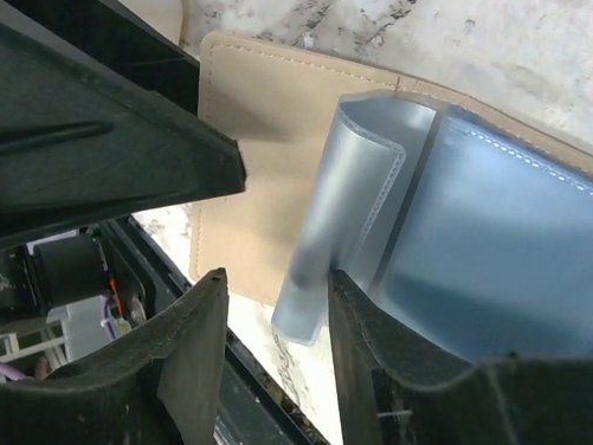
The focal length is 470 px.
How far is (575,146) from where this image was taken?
0.111 m

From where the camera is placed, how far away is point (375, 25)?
15.0 centimetres

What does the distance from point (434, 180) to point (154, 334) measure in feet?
0.257

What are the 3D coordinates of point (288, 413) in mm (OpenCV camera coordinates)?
(-5, 109, 266)

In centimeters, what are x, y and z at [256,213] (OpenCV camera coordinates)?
(-1.4, -0.3, 16.7)

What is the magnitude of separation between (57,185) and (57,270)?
0.333 metres

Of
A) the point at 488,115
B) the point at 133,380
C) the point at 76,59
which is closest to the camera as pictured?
the point at 133,380

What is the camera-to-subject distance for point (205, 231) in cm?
17.7

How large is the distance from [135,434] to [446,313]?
93 millimetres

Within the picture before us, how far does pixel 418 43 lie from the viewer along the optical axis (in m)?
0.139

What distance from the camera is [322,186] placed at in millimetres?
130

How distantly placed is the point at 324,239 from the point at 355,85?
4.6 cm

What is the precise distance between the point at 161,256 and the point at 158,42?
0.242 m

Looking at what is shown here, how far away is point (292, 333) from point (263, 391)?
5.25 inches

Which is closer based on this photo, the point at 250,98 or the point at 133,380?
the point at 133,380

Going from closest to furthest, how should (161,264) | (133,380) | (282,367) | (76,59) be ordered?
(133,380) → (76,59) → (282,367) → (161,264)

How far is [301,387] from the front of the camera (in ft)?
0.772

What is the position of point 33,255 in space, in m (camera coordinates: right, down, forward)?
(-0.233, 0.029, 0.408)

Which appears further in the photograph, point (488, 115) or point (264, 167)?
point (264, 167)

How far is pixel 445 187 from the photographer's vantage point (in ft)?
0.395

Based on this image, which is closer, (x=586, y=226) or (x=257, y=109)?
(x=586, y=226)

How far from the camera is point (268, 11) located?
0.626ft

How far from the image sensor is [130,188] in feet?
0.396
